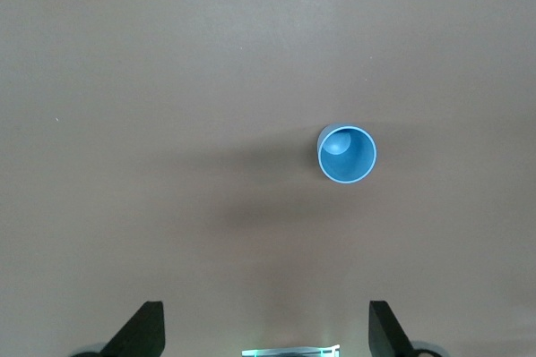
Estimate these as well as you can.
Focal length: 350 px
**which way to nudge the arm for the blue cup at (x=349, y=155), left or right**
right

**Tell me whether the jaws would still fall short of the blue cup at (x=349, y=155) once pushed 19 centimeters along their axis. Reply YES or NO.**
YES

